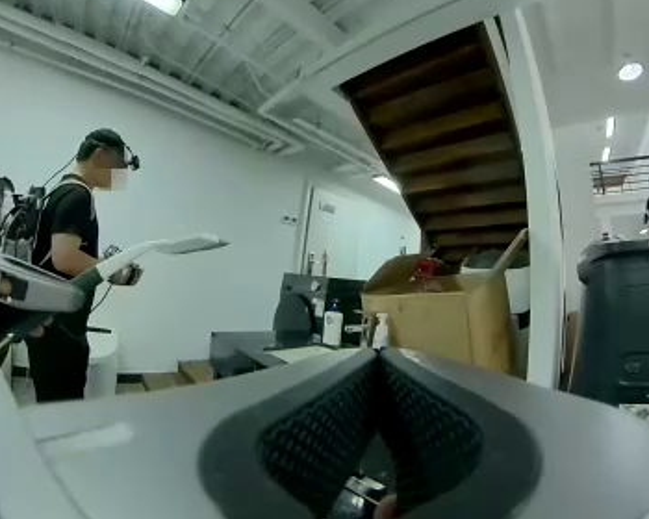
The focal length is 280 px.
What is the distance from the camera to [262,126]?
8.616 feet

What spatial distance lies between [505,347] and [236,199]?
2767 millimetres

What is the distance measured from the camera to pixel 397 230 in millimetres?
4758

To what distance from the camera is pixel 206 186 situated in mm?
2751

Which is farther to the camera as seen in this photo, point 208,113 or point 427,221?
point 427,221

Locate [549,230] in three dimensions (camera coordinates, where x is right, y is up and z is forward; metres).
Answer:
(0.857, 0.087, 0.858)

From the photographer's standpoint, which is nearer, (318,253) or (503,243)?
(503,243)

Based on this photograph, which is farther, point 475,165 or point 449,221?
point 449,221

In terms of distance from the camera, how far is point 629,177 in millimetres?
3474

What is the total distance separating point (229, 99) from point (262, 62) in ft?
2.471

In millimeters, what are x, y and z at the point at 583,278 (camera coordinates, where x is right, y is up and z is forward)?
(1066, -124, 879)

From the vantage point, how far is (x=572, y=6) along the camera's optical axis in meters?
1.320

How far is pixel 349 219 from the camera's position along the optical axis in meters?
4.034

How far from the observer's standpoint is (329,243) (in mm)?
3796

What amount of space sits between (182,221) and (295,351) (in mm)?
2052

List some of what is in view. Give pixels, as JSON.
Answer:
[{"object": "squeegee", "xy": [169, 247]}]

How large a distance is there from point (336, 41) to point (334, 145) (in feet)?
4.531

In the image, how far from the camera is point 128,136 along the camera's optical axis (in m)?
2.226
